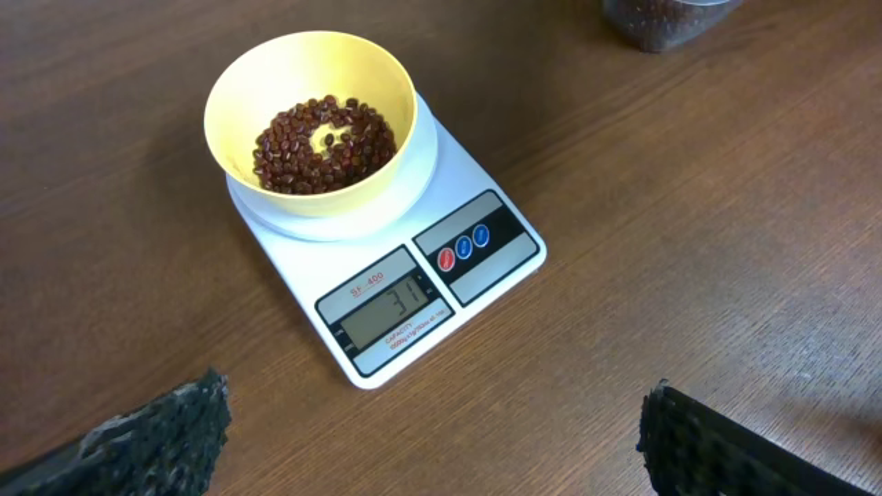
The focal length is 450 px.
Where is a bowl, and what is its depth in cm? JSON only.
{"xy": [310, 64], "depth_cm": 28.9}
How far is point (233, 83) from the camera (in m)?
0.265
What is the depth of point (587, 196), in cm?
33.9
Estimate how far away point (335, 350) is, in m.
0.265
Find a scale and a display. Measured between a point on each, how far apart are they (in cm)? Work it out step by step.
Scale: at (393, 269), depth ≈ 28.4 cm
Display: at (403, 298), depth ≈ 28.1 cm
Difference across the image ≈ 1.9 cm
Depth difference = 28.4 - 28.1 = 0.3 cm
Distance = √(difference across the image² + depth difference²) = √(1.9² + 0.3²) = 1.9 cm
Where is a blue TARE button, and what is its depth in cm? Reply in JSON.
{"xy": [483, 233], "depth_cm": 30.0}
